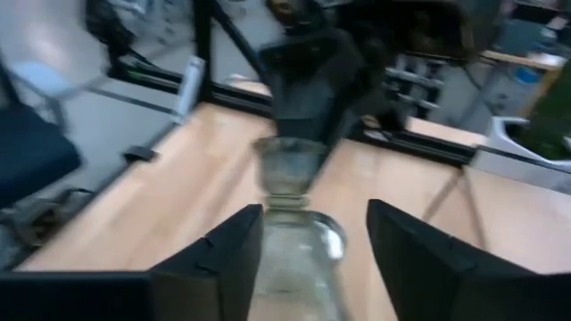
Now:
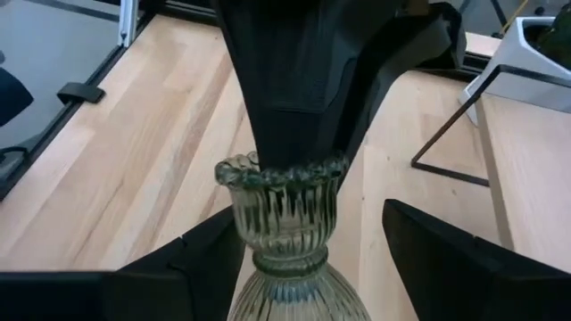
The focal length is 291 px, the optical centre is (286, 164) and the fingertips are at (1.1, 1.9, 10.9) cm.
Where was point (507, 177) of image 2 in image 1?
[490, 230]
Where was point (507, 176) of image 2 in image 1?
[490, 230]
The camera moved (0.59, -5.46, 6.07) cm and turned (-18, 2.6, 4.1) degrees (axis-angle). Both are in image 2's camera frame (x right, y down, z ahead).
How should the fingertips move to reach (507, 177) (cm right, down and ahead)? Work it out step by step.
In image 1: (490, 230)
Lens distortion: small
With the camera's turn undone = (490, 230) rotated by (18, -2.6, -4.1) degrees = (469, 123)
Disparity in y = 123 − 177 = -54 px
Pixels from centre = 123 − 164 = -41 px
Depth = (focal length × move down − pixels from centre × move ahead) / disparity = (291 × (-5.46) − (-41) × 6.07) / (-54) = (-1588.86 − (-248.87)) / (-54) = -1339.99 / (-54) = 24.8 cm
Right of the camera ≈ 19.1 cm
Down from the camera ≈ 1.2 cm
From the fingertips = (right, down, depth) − fingertips = (19.1, 1.2, 24.8) − (1.1, 1.9, 10.9) = (18.0, -0.7, 13.9) cm
Is that point where the fingertips would close? no
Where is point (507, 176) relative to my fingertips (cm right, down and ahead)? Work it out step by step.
In image 1: (490, 230)
Lens distortion: small
With the camera's turn undone = (490, 230) rotated by (18, -2.6, -4.1) degrees = (469, 123)
Disparity in y = 123 − 176 = -53 px
Pixels from centre = 123 − 164 = -41 px
Depth = (focal length × move down − pixels from centre × move ahead) / disparity = (291 × (-5.46) − (-41) × 6.07) / (-53) = (-1588.86 − (-248.87)) / (-53) = -1339.99 / (-53) = 25.3 cm
Right of the camera ≈ 19.4 cm
Down from the camera ≈ 1.1 cm
From the fingertips = (right, down, depth) − fingertips = (19.4, 1.1, 25.3) − (1.1, 1.9, 10.9) = (18.3, -0.8, 14.4) cm
Is that point where the fingertips would close? no
